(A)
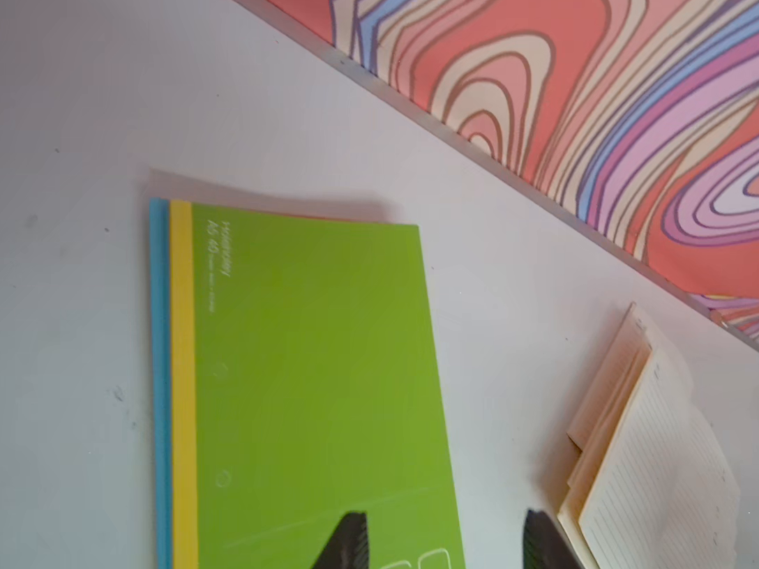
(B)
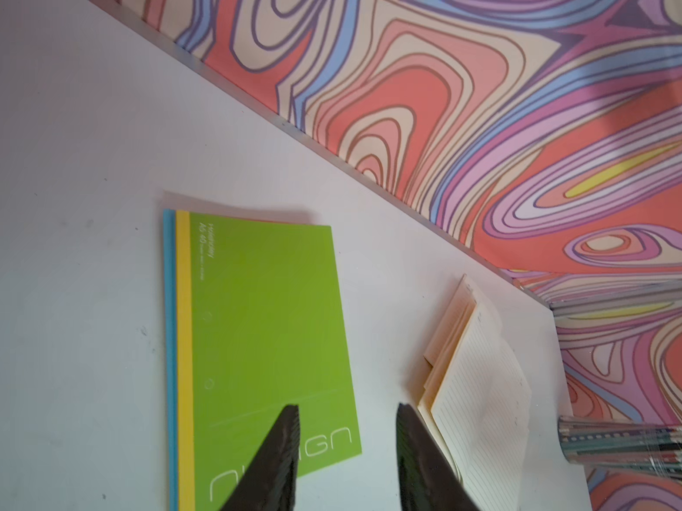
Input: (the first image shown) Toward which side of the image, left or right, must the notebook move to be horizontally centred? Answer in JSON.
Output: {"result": "left"}
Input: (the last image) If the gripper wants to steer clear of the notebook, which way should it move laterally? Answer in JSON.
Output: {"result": "left"}
